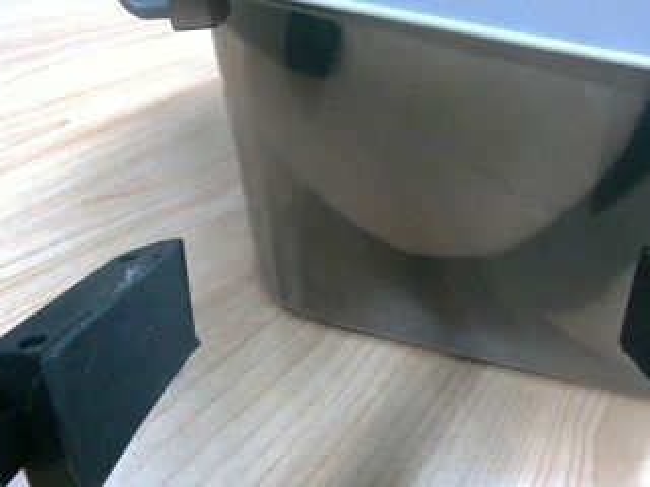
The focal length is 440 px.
1. Relative to the camera, is the point at (518, 392) nearer than the translucent wall @ (464, 203)?
No
2. What depth does the camera see the point at (149, 230) at?
0.194 m
3. Depth check: is the point at (628, 242) in front of the point at (514, 356) from the camera's point of view?
Yes
